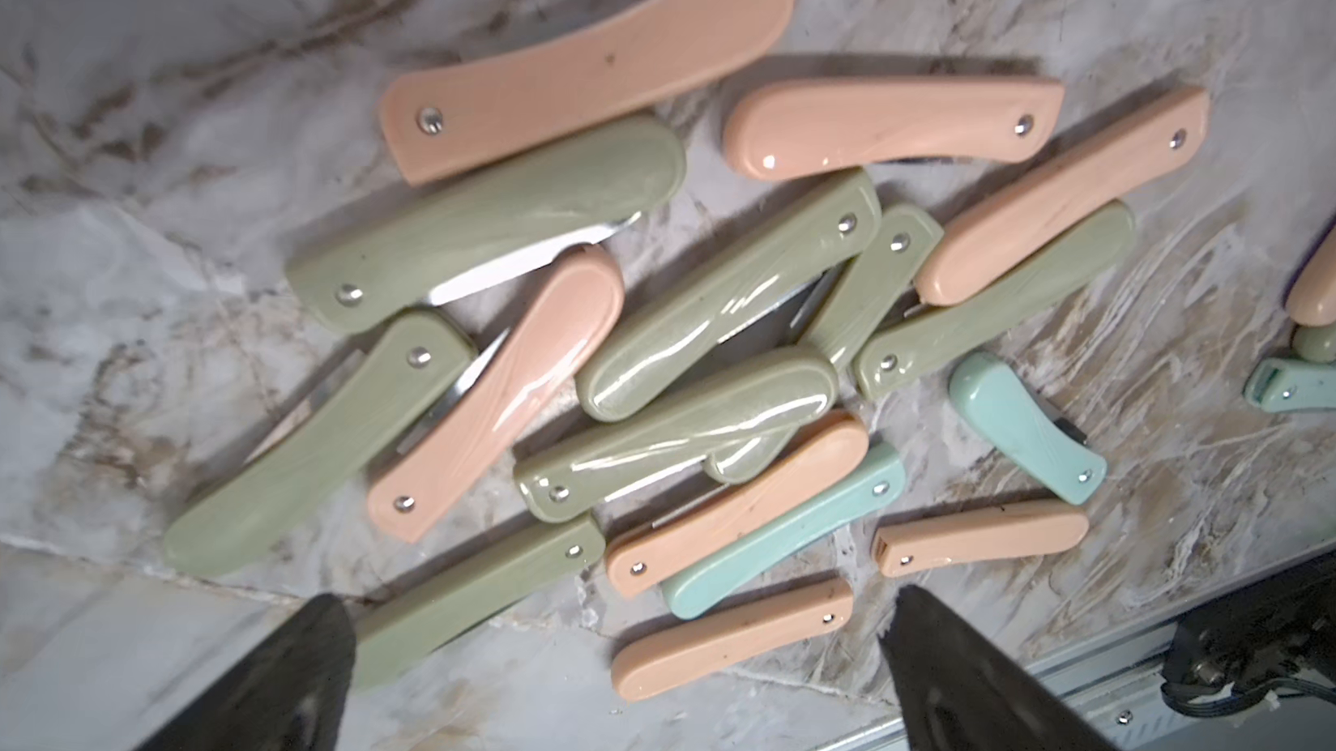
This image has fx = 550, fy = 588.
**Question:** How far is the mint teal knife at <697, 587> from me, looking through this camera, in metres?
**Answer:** 0.193

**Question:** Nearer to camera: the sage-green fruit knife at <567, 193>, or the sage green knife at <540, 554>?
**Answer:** sage-green fruit knife

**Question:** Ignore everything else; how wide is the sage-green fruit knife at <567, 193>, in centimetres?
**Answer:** 2.6

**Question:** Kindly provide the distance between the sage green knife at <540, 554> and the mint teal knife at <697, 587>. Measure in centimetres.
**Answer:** 5.9

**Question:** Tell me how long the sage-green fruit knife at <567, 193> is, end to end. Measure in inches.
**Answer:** 3.8

